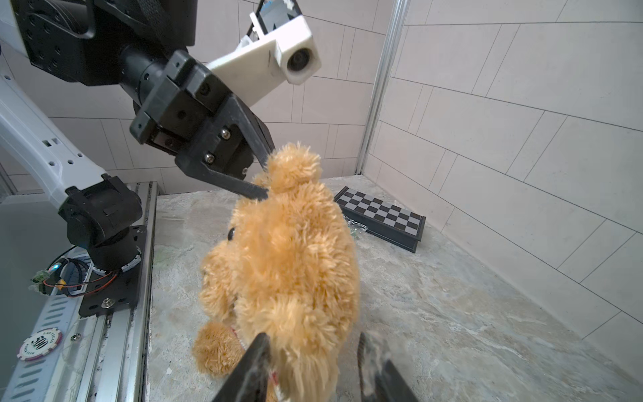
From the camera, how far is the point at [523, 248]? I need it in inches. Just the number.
20
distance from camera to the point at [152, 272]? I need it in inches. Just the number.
17
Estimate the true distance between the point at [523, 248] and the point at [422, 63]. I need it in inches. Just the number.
21
